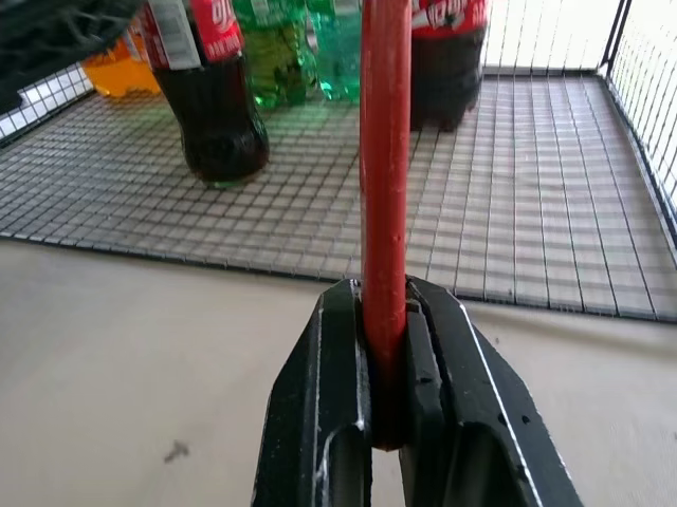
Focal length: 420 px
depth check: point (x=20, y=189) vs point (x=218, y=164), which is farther Point (x=20, y=189)
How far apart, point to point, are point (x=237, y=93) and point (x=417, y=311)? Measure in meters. 0.205 metres
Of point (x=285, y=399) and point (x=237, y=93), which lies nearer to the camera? Point (x=285, y=399)
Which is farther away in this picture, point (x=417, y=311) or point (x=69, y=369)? Point (x=69, y=369)
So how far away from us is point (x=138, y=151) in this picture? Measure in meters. 0.324 metres
